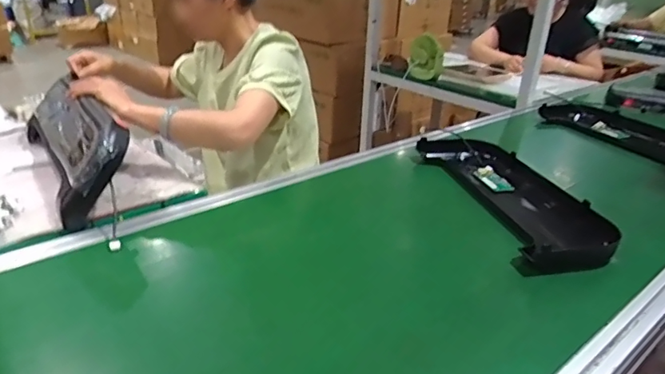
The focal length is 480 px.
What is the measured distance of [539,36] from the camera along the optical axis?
1.499 meters

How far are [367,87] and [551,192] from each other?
4.324 feet

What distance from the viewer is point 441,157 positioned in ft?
3.766

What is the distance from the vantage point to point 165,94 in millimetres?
1336

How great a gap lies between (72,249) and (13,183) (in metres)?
0.286

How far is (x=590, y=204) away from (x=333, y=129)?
1712mm

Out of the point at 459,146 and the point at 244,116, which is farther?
the point at 459,146

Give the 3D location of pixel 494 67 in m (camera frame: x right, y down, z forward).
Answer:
(0.695, -0.513, 2.080)

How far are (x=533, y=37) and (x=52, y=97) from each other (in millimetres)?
1379

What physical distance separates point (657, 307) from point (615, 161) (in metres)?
0.600

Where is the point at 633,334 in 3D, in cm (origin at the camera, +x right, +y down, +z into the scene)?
(40.3, 19.8, 64.9)

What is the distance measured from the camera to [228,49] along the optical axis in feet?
3.812

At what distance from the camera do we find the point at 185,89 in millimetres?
1325

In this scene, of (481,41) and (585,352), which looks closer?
(585,352)

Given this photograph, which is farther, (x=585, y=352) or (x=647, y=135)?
(x=647, y=135)

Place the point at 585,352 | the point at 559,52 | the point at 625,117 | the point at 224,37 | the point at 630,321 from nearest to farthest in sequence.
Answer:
the point at 585,352
the point at 630,321
the point at 224,37
the point at 625,117
the point at 559,52

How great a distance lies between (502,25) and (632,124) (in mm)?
987

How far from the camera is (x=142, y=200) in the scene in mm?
896

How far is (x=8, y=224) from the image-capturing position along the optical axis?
2.577 feet

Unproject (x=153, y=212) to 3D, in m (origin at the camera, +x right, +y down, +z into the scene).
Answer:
(-0.327, 0.046, 0.886)

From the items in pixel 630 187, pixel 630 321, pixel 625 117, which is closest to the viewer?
pixel 630 321

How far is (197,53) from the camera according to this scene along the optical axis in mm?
1300

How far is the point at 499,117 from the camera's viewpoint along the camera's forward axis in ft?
4.954
